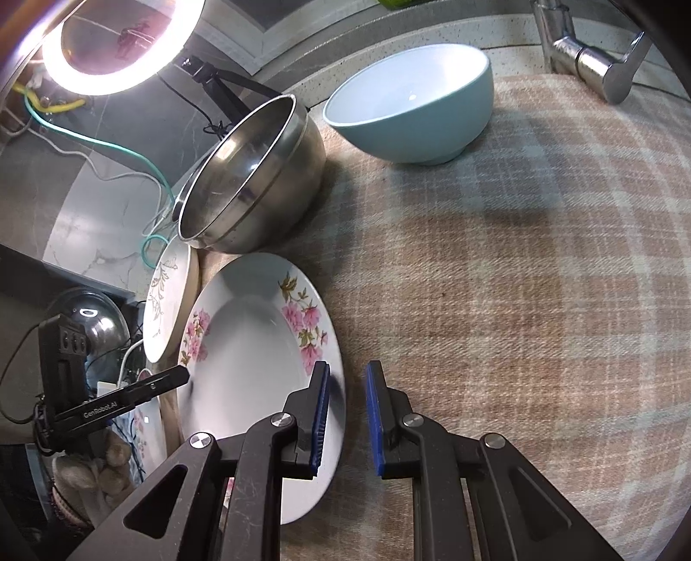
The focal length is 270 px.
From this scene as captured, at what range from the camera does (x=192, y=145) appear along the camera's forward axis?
421 mm

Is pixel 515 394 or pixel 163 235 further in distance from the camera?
pixel 163 235

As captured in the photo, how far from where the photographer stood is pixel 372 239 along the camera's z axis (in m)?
0.164

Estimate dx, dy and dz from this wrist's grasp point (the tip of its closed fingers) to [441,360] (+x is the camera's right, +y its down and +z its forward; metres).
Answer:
(0.046, -0.007, -0.005)

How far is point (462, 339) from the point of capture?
121mm

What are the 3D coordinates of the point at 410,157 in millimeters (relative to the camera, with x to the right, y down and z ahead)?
(37, -82, 135)

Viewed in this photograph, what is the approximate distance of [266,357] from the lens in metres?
0.180

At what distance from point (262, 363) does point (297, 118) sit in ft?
0.559

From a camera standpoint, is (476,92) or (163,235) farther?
(163,235)

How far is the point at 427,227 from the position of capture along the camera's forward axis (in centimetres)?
14.5

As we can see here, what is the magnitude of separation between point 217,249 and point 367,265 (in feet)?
0.361

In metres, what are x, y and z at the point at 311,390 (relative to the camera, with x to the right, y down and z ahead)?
(-0.014, 0.035, 0.099)

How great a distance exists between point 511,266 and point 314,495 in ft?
0.516

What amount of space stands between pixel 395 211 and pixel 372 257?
0.033m

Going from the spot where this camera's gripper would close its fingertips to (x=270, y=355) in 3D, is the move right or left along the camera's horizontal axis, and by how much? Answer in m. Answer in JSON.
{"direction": "left", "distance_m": 0.054}

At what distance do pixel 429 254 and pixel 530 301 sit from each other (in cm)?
6.0

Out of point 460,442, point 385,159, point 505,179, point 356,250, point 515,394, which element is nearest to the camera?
point 460,442

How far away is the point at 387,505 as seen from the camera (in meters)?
0.115

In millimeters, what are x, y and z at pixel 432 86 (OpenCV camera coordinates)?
(58, -145, 131)

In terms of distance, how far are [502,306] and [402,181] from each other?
0.338 feet

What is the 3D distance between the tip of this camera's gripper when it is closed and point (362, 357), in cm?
2.1

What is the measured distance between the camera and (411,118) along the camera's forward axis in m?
0.099

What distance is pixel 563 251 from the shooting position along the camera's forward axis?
10.0 cm

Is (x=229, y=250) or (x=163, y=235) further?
(x=163, y=235)

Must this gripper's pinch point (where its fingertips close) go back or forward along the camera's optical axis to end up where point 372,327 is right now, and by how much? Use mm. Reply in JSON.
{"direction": "forward", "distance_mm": 20}

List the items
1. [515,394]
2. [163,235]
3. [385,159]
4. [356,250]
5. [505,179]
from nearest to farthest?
[515,394]
[505,179]
[385,159]
[356,250]
[163,235]

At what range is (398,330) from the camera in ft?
0.458
